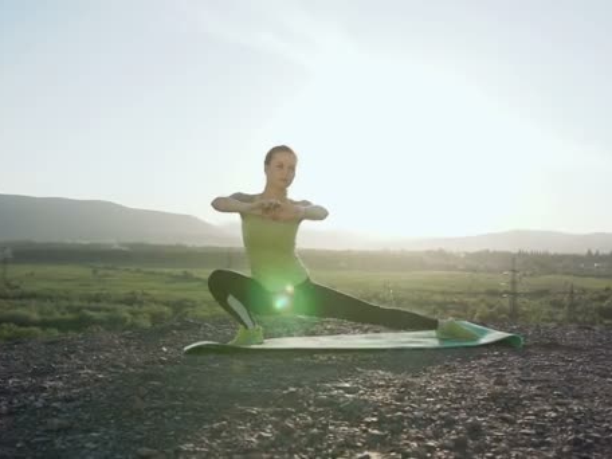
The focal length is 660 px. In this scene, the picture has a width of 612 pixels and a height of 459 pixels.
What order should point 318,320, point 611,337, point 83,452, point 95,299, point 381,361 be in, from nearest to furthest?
point 83,452
point 381,361
point 611,337
point 318,320
point 95,299

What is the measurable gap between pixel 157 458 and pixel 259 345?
146 inches

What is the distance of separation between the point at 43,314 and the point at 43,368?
72.6ft

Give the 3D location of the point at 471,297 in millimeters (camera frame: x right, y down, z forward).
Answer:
(10587, 4336, 41547)

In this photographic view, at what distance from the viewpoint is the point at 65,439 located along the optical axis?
176 inches

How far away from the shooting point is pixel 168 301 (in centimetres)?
3602

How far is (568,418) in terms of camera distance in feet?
16.3

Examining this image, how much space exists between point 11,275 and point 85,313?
38.2m

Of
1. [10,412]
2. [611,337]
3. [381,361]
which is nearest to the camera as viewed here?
[10,412]

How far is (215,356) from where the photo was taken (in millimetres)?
7372

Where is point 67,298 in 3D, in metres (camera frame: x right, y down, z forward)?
(-13.62, 3.96, 38.34)

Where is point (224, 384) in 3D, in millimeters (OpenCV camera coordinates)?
(-734, 1406, 6002)

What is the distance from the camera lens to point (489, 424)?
4862mm

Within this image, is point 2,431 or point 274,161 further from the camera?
point 274,161

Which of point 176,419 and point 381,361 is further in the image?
point 381,361

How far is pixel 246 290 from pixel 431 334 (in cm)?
275

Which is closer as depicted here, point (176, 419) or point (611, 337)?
point (176, 419)

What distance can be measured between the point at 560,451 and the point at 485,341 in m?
4.17

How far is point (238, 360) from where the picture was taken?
7.19 m

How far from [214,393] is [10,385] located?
7.06 feet

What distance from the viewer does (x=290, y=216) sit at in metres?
8.11

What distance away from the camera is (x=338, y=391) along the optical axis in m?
5.84

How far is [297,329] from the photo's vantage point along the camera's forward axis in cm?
1091
